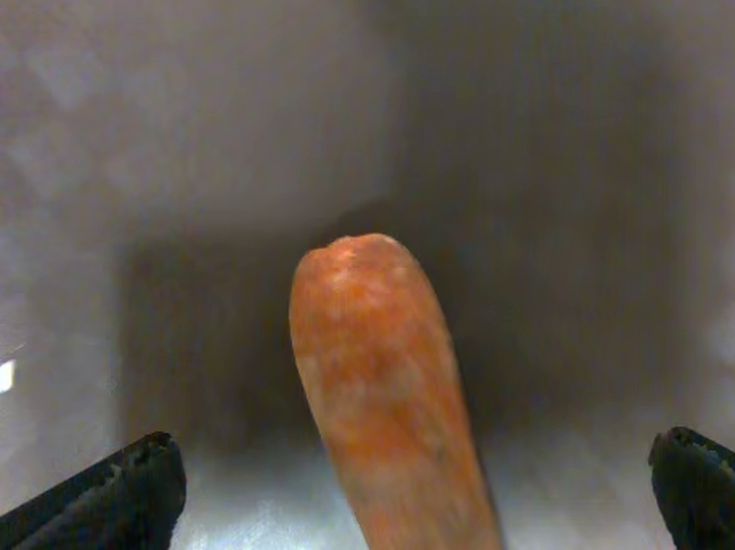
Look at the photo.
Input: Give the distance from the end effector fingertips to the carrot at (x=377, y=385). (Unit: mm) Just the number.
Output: 15
